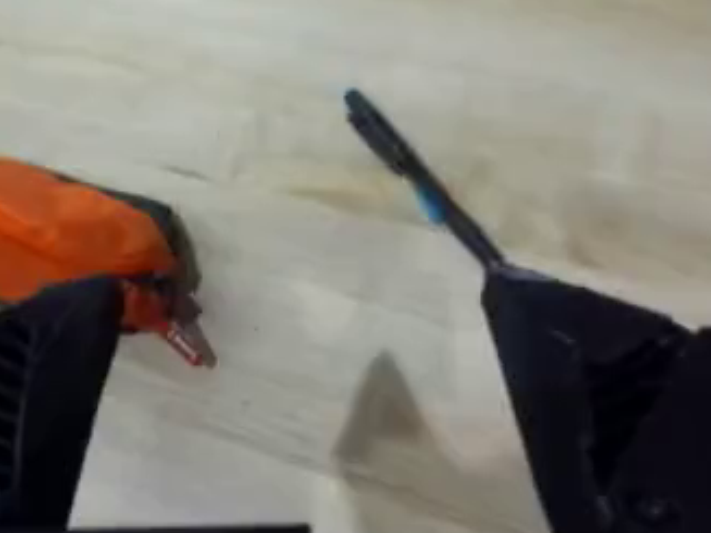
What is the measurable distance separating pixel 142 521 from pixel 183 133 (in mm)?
217

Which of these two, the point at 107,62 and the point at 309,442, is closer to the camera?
the point at 309,442

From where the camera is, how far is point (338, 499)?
1.312 ft

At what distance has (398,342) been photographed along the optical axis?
0.411 m

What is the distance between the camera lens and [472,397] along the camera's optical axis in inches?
15.70

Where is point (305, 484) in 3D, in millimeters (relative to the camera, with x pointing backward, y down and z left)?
(-404, 109, 26)

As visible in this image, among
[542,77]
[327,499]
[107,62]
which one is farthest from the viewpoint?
[107,62]

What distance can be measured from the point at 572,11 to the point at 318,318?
0.215m

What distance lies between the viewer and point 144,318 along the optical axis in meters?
0.401

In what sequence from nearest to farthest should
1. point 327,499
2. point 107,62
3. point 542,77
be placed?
point 327,499 < point 542,77 < point 107,62

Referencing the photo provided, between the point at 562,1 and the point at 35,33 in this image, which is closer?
the point at 562,1

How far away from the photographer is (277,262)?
1.419 ft

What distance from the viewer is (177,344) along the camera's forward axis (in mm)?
419

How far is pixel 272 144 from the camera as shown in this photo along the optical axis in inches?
17.68

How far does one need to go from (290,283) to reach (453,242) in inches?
3.51

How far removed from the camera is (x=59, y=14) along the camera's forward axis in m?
0.498

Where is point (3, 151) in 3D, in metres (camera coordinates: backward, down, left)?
(-0.482, -0.072, 0.221)

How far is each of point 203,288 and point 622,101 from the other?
243 millimetres

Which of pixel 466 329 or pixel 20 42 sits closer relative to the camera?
pixel 466 329

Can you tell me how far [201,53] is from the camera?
18.56 inches

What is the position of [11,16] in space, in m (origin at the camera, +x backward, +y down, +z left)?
(-0.505, -0.166, 0.227)

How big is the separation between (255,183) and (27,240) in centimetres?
13.0

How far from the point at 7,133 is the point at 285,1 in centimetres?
19.4
